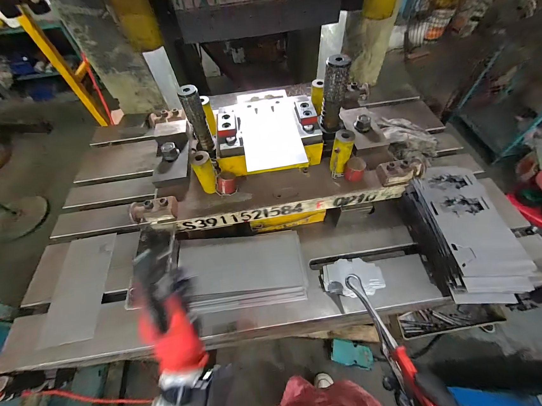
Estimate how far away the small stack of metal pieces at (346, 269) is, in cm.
52.4
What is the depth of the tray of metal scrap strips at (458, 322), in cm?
70.1
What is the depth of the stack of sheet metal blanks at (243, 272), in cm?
51.3
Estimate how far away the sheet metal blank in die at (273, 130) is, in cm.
51.9
